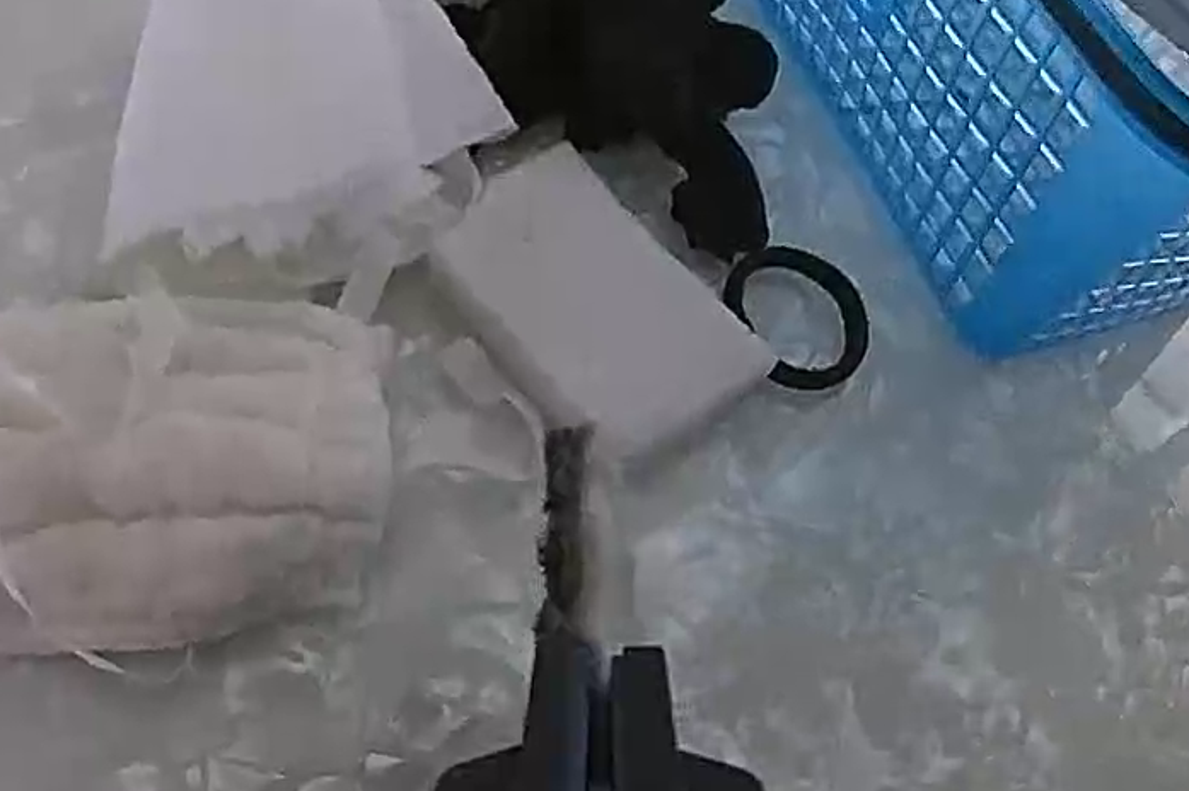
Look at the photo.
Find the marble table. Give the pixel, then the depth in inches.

x=920, y=585, 11.1 in

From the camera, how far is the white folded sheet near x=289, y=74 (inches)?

11.0 in.

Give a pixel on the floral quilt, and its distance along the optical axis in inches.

Floral quilt not found.

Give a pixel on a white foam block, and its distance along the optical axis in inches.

x=596, y=304, 11.4 in

